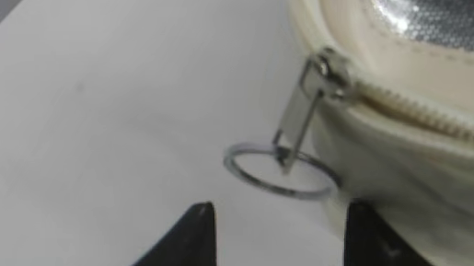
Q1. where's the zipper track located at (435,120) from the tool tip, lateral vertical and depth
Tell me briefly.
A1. 2.8cm to the right, 4.4cm up and 2.1cm back.

